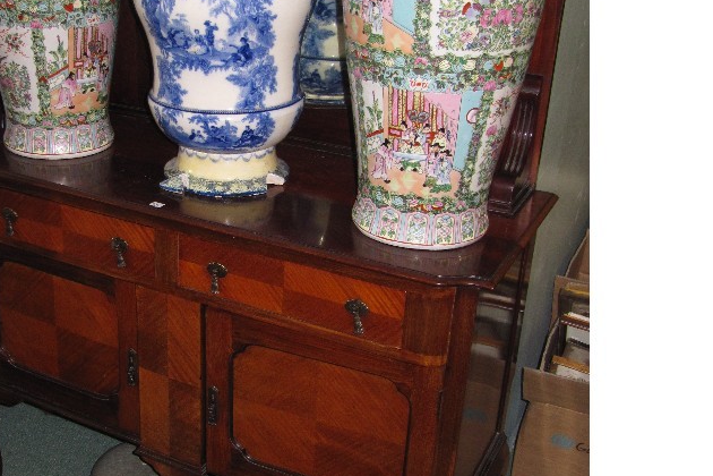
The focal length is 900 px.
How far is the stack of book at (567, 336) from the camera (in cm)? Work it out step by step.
Endpoints: (582, 282), (562, 377)
True size ~ 24.7 cm
Apparent size = sqrt((582 - 562)**2 + (377 - 282)**2) = 97 px
Distance = focal length * true size / apparent size = 900 * 24.7 / 97 = 229.2 cm
